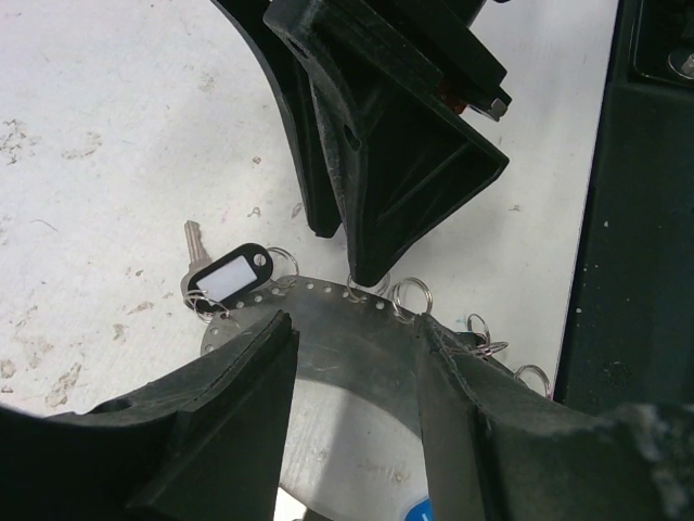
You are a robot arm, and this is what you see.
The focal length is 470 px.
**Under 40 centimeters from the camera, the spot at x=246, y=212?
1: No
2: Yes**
2: Yes

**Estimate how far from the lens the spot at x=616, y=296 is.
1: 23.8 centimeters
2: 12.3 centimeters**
1: 23.8 centimeters

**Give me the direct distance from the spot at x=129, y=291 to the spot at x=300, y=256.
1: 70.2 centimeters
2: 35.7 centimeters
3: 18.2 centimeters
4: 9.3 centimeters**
4: 9.3 centimeters

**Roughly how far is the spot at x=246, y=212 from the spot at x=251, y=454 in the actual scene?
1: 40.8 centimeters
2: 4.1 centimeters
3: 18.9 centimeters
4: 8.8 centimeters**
3: 18.9 centimeters

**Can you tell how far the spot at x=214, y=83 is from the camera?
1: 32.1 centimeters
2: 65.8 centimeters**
1: 32.1 centimeters

